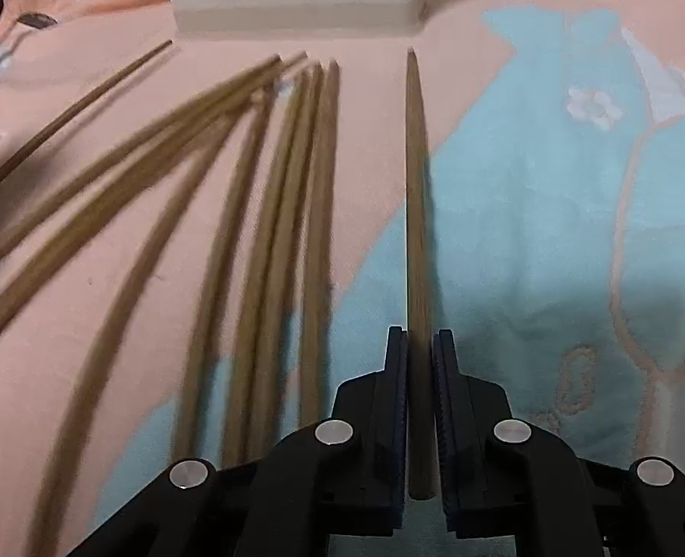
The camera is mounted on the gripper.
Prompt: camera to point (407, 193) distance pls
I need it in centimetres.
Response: 18.0 centimetres

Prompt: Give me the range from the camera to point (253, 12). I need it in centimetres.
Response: 27.7 centimetres

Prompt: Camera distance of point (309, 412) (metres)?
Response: 0.135 metres

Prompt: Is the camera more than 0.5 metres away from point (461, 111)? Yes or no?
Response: no

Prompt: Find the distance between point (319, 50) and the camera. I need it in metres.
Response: 0.268 metres

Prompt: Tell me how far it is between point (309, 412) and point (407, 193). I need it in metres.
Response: 0.093 metres

